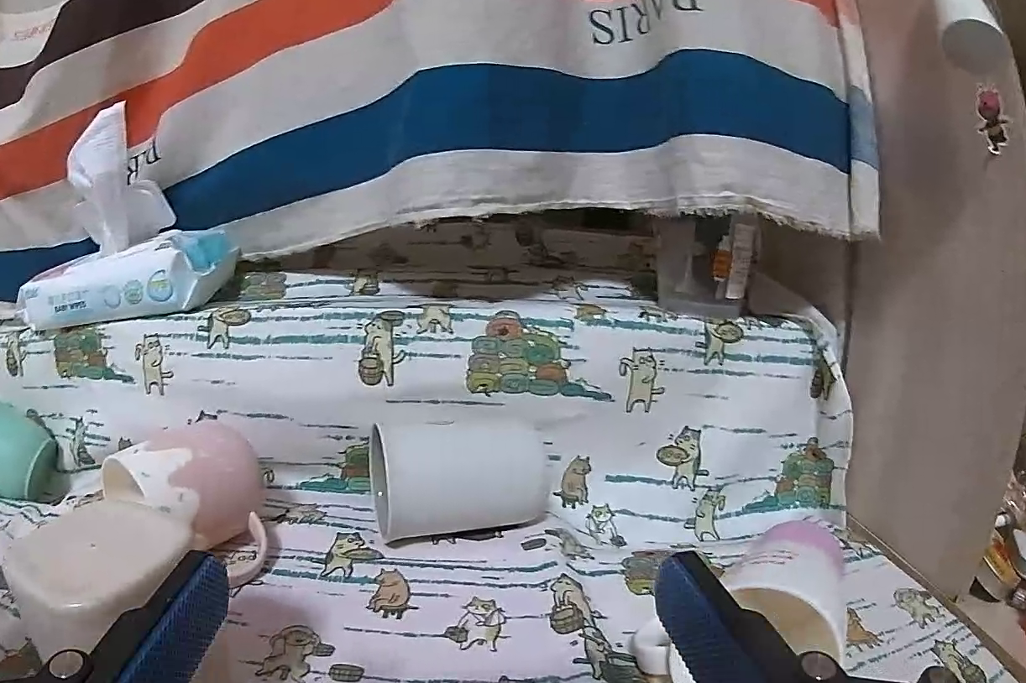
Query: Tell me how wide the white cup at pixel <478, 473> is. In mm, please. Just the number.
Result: 72
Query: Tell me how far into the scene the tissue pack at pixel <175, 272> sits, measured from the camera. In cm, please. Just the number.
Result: 36.8
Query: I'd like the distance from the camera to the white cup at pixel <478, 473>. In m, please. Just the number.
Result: 0.325
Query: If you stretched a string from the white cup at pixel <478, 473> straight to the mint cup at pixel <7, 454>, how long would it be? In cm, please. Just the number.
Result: 43.2
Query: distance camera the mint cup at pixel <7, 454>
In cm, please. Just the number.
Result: 35.4
